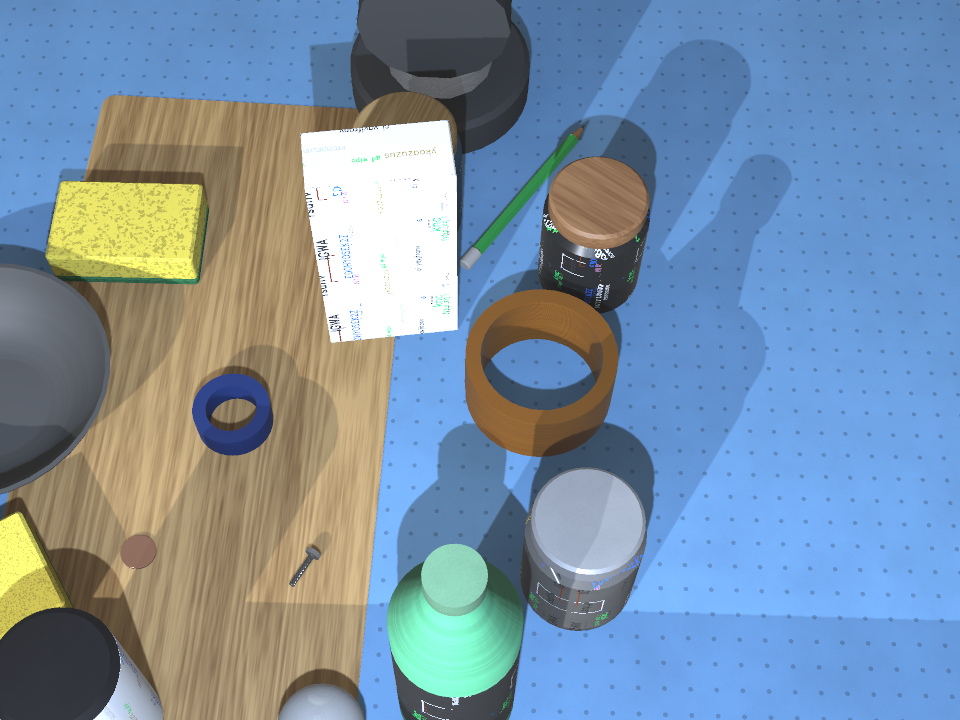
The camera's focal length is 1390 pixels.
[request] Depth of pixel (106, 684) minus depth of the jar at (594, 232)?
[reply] about -0.162 metres
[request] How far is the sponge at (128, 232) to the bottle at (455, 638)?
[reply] about 0.412 metres
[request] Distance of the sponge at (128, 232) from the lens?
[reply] about 0.919 metres
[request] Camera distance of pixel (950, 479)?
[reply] about 0.876 metres
